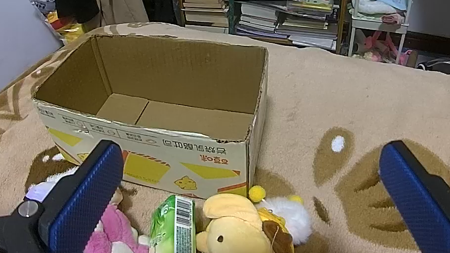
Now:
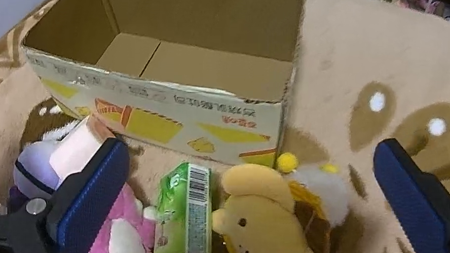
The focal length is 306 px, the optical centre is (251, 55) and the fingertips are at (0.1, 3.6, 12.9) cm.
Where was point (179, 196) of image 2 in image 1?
[168, 221]
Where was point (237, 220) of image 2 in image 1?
[216, 238]
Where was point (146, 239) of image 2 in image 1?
out of view
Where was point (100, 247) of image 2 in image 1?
out of view
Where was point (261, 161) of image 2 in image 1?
[234, 192]
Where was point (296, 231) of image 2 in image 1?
[264, 244]
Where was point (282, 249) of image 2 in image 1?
out of view
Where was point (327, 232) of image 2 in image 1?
[291, 244]
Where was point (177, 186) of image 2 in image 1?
[166, 214]
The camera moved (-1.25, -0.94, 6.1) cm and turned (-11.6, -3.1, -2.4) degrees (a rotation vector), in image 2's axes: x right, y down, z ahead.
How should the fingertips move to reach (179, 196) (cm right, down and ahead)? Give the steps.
In image 1: (168, 221)
Lens distortion: too large to triangulate
Depth ≈ 20.1 cm
Right of the camera ≈ -5.2 cm
Down from the camera ≈ 10.3 cm
From the fingertips = (right, down, depth) - fingertips = (-5.2, 10.3, 20.1) - (0.1, 3.6, 12.9) = (-5.3, 6.7, 7.2) cm
Between the fingers? no
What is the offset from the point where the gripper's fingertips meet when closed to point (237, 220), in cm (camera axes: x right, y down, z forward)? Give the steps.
In image 1: (216, 238)
Lens distortion: too large to triangulate
Depth ≈ 18.7 cm
Right of the camera ≈ -1.0 cm
Down from the camera ≈ 11.3 cm
From the fingertips = (right, down, depth) - fingertips = (-1.0, 11.3, 18.7) - (0.1, 3.6, 12.9) = (-1.1, 7.7, 5.8) cm
Between the fingers? no
